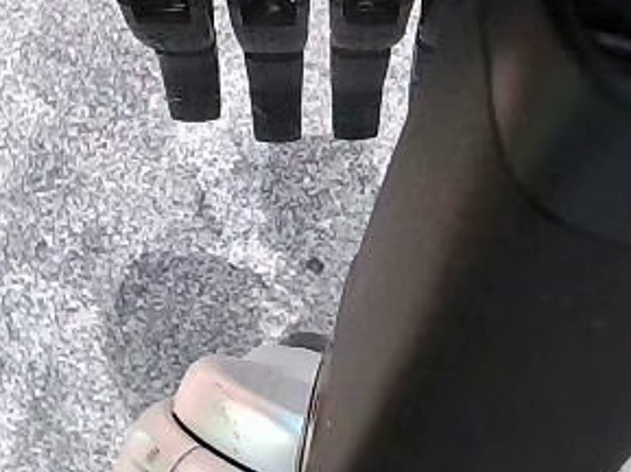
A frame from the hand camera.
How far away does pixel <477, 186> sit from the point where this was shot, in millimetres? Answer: 60 mm
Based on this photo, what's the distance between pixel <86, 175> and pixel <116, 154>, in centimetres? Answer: 2.9 cm
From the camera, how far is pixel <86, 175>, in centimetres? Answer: 51.6 cm
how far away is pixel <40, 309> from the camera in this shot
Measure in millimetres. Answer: 510 mm
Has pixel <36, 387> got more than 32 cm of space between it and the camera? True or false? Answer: true
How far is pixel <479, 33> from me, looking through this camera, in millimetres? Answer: 61 mm
